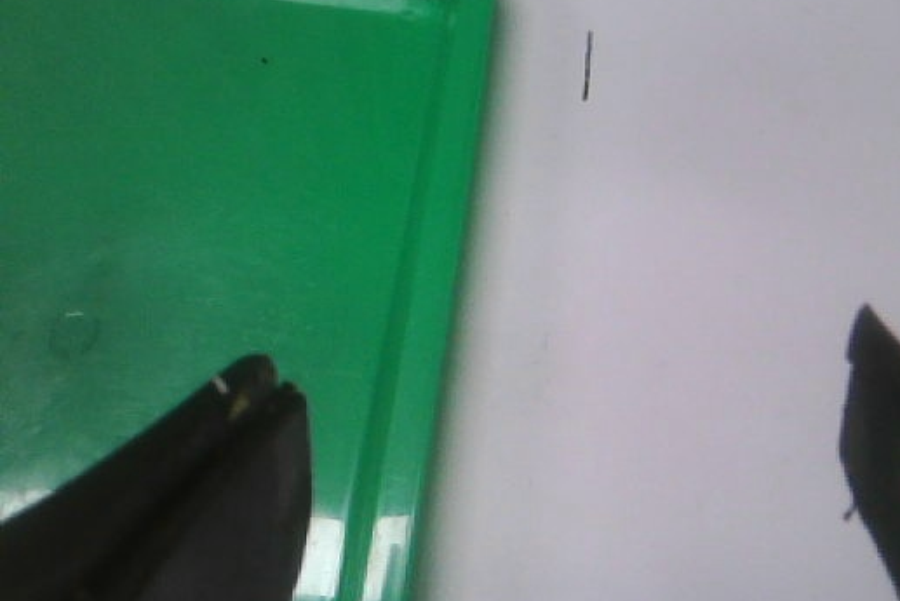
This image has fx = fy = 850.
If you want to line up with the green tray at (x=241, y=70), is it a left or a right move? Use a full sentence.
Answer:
From the hand's current position, the green tray is to the left.
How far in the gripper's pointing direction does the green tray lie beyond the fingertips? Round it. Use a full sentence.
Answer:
Projected onto the approach axis, the distance from the fingertips to the green tray comes to 26 centimeters.
